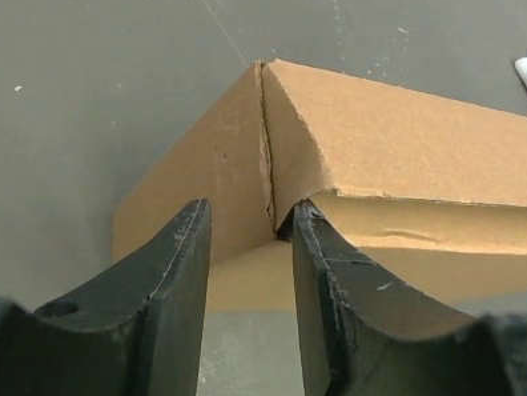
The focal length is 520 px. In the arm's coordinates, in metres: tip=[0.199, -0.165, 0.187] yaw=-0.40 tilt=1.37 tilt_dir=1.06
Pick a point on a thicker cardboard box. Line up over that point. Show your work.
Thicker cardboard box: at (475, 202)
Going straight down, the gripper lands at: (101, 306)
Offset right in the image: about 0.064 m
Offset up in the image: about 0.005 m
Image right, in the arm's axes = (cos(yaw), sin(yaw)) = (cos(-0.40), sin(-0.40)) = (0.921, -0.389)
Image up, in the arm's axes = (-sin(yaw), cos(yaw)) = (0.389, 0.921)
Move = offset right * image right + offset up * image up = 0.064 * (0.921, -0.389) + 0.005 * (0.389, 0.921) = (0.061, -0.020) m
New position = tip + move = (0.199, -0.165) + (0.061, -0.020) = (0.260, -0.185) m
Length of the move = sqrt(0.061^2 + (-0.020)^2) = 0.064 m
Already lined up (within 0.02 m)? 0.064 >= 0.02, so no
